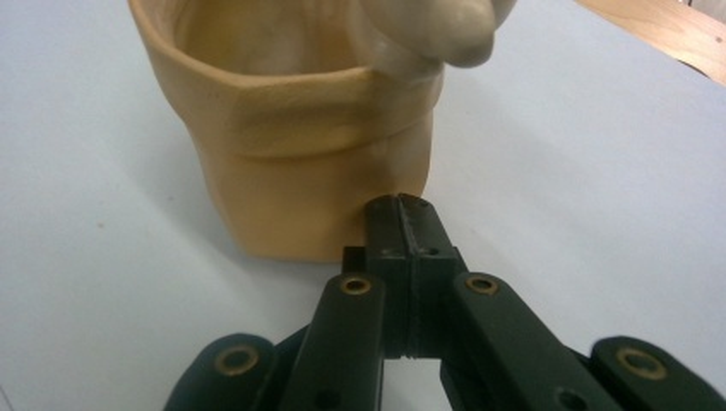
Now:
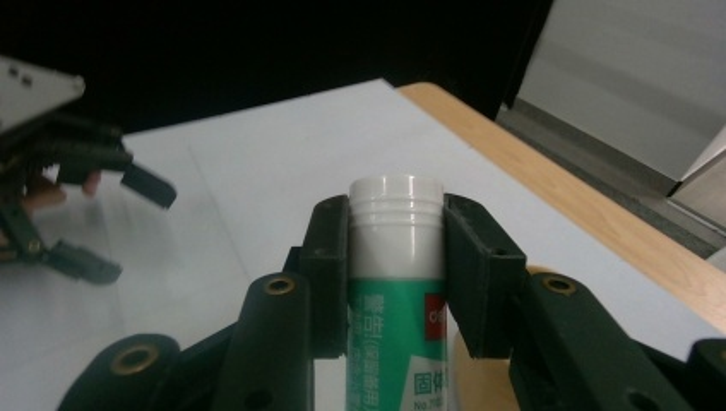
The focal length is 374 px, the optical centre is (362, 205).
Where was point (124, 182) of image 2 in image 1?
out of view
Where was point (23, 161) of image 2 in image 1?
out of view
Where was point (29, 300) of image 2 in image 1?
out of view
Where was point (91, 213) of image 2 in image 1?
out of view
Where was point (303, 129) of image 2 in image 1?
out of view
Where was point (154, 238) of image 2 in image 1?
out of view
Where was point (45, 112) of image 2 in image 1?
out of view
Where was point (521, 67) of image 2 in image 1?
out of view
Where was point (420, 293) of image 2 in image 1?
moved
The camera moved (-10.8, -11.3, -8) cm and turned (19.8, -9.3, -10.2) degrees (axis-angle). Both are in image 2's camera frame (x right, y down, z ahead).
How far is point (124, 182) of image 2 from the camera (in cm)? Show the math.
Same point in image 1: out of view, so can't triangulate
Depth: about 28.2 cm
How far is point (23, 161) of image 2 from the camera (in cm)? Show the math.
Same point in image 1: out of view, so can't triangulate
Depth: about 23.5 cm
